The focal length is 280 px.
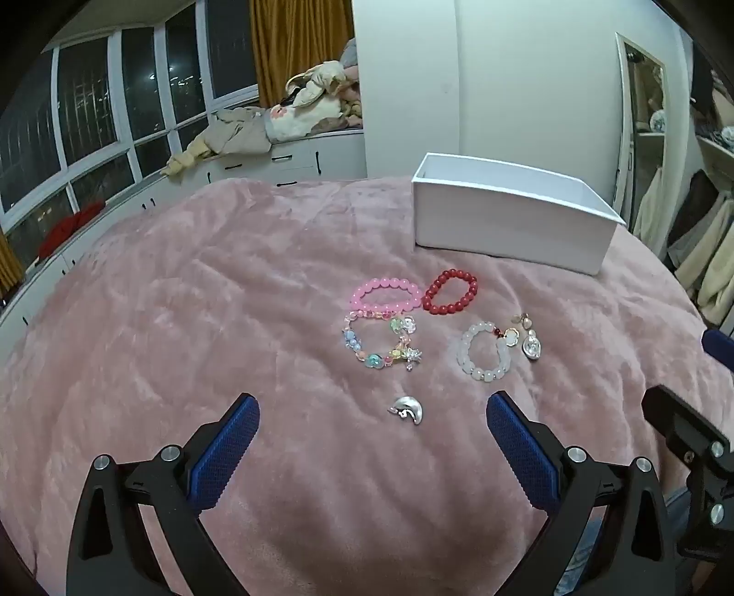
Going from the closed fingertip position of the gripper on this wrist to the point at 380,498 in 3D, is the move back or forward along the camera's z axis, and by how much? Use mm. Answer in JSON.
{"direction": "forward", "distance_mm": 33}

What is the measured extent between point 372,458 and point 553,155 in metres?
1.40

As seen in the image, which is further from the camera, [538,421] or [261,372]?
[261,372]

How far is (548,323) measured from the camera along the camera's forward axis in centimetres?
26.0

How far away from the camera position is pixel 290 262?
0.37 metres

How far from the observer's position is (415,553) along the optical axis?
0.13m

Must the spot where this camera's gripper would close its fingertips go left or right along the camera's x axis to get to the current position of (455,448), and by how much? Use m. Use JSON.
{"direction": "right", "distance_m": 0.064}

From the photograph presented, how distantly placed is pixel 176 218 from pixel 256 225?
21.0 centimetres

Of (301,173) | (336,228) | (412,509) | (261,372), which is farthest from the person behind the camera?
(301,173)

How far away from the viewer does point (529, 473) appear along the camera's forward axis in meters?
0.07

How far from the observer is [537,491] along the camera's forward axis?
0.06 metres

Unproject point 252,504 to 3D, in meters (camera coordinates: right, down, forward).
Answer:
(-0.085, 0.136, 0.158)

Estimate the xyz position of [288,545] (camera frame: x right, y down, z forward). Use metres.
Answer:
(-0.054, 0.154, 0.137)

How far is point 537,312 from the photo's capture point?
27.4 centimetres

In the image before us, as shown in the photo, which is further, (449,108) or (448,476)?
(449,108)

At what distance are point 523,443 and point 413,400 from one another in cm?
14.3

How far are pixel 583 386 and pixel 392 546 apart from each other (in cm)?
21.1

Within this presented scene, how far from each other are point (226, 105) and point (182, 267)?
2.21 meters

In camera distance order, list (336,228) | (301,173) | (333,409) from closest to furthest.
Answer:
(333,409) → (336,228) → (301,173)

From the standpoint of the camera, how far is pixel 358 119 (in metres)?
1.24

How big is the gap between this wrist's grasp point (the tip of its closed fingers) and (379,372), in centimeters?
11.6

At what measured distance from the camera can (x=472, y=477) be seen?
0.17 meters

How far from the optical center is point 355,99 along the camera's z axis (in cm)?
116.7

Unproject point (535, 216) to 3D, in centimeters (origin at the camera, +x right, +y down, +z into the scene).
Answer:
(20.2, -12.2, 28.5)

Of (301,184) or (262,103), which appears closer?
(301,184)

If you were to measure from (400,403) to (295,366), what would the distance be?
0.10m

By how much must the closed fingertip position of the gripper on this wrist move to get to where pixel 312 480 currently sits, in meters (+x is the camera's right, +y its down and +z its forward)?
(-0.040, 0.083, 0.043)
